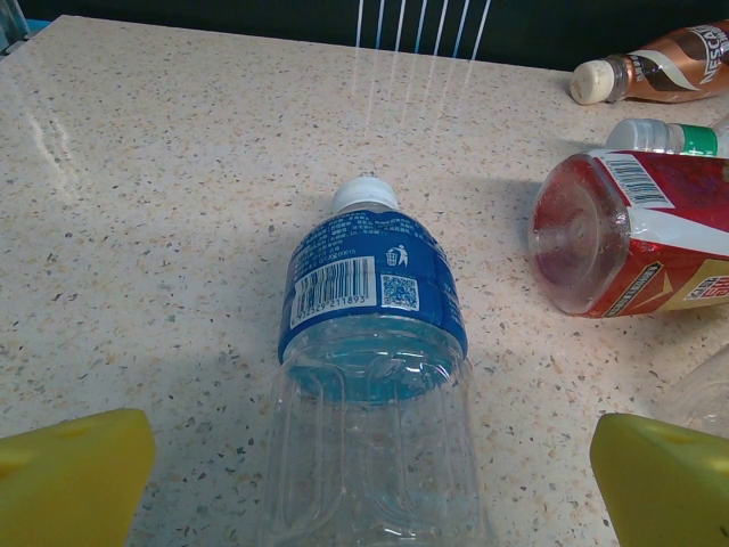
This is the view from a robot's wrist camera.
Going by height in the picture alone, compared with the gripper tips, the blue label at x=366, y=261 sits higher.
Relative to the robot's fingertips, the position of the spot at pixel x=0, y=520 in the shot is lower.
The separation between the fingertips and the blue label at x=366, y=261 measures 6.0cm.
